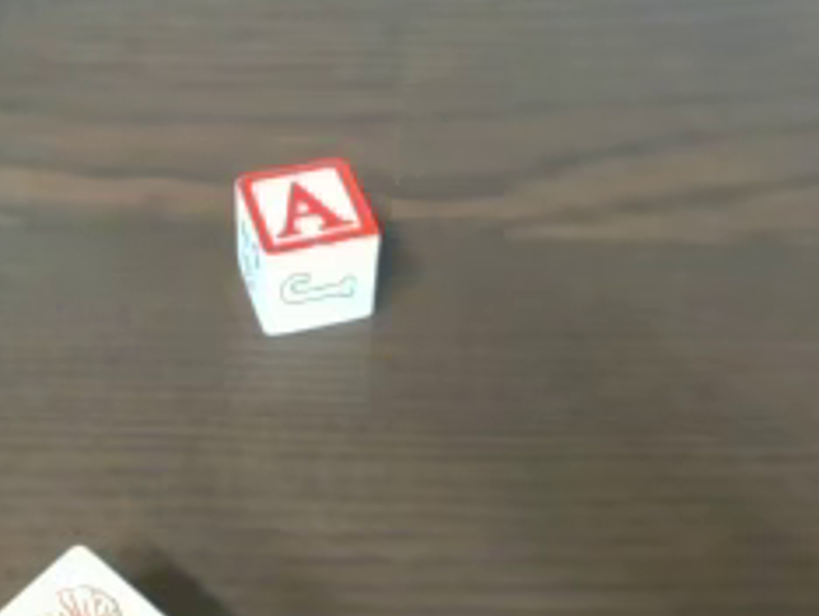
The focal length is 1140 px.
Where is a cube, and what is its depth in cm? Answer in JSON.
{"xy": [306, 232], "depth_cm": 27.8}
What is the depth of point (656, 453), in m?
0.27
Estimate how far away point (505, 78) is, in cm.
36.9
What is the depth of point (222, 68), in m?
0.37
